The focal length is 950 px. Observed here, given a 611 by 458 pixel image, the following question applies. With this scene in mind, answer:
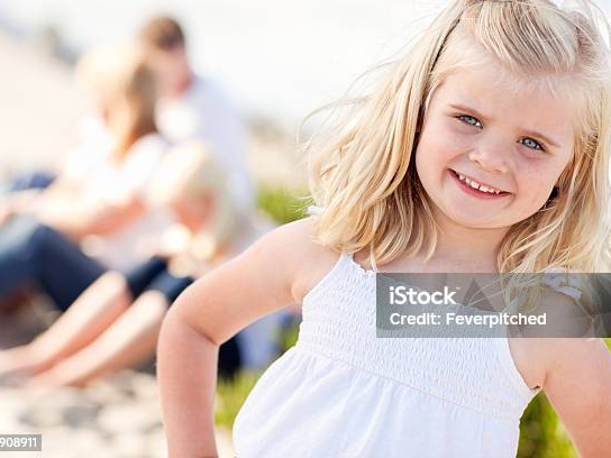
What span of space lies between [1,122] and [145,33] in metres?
4.70

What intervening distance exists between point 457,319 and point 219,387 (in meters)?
2.11

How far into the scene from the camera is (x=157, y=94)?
4.22m

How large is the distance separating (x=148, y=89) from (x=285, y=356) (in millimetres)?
2899

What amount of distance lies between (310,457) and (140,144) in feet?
9.63

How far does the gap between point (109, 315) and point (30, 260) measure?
1.57 feet

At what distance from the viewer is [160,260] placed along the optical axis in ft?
12.0

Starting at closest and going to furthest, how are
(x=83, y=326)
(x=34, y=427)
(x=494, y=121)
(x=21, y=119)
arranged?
(x=494, y=121) < (x=34, y=427) < (x=83, y=326) < (x=21, y=119)

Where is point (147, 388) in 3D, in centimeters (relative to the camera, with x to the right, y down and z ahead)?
(-60, 61, 362)

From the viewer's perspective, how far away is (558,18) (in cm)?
132

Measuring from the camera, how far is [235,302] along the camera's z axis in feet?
4.82

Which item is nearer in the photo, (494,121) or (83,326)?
(494,121)

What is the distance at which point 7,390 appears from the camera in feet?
11.5

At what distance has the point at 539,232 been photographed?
54.9 inches

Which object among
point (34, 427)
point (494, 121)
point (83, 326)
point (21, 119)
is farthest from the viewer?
point (21, 119)

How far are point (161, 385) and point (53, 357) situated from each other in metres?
2.32

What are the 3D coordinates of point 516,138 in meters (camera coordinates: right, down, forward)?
(0.29, -0.12, 1.28)

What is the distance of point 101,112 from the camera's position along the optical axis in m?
4.38

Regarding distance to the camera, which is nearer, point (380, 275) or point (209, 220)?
point (380, 275)

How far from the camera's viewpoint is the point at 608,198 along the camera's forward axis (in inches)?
55.5

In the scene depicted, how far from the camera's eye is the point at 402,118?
1.39 metres

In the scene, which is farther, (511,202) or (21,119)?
(21,119)

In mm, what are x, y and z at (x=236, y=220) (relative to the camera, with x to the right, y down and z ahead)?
(-271, -33, 3721)
